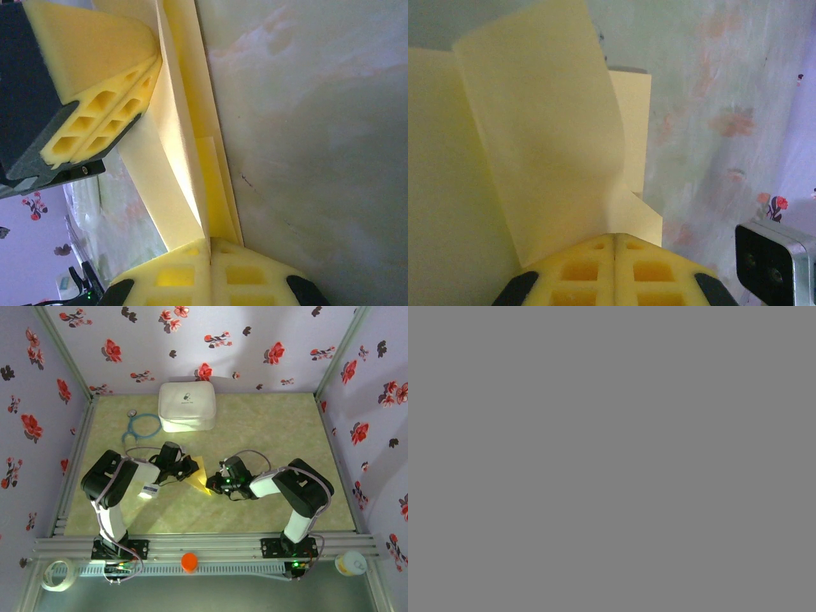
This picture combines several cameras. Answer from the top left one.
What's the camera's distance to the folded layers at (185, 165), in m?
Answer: 0.093 m.
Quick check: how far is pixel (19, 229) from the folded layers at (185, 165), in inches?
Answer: Close to 25.8 in.
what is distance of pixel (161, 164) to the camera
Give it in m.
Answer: Approximately 0.115 m.
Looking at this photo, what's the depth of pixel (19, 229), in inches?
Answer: About 22.3 in.
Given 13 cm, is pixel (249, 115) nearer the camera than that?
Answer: yes
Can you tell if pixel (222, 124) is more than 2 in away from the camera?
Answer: yes
